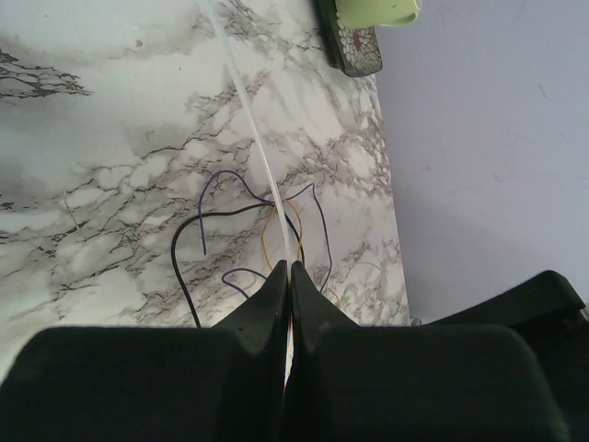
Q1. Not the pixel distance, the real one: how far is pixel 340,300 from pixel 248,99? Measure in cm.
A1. It's about 26.3 centimetres.

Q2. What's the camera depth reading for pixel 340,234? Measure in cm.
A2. Roughly 47.1 centimetres from the viewpoint.

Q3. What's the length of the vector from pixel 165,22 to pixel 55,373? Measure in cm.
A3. It's about 28.2 centimetres.

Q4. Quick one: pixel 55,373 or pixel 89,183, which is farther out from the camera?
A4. Pixel 89,183 lies farther out.

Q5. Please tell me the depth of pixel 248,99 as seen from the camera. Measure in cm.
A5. Looks like 33.0 centimetres.

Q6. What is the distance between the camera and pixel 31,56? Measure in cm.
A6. Roughly 18.0 centimetres.

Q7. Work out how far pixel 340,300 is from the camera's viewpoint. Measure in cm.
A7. I'd estimate 45.2 centimetres.

